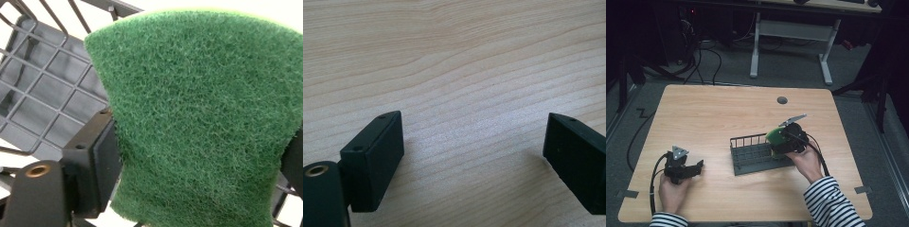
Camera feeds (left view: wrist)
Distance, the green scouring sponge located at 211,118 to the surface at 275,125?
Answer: 2.0 centimeters
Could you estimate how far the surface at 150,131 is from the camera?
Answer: 7.7 centimeters
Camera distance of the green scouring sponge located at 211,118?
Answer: 7.0 centimeters
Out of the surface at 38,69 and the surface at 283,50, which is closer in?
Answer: The surface at 283,50
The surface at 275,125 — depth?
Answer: 6.7 centimeters
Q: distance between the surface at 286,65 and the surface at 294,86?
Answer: 0.7 centimeters
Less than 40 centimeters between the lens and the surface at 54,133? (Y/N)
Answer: Y
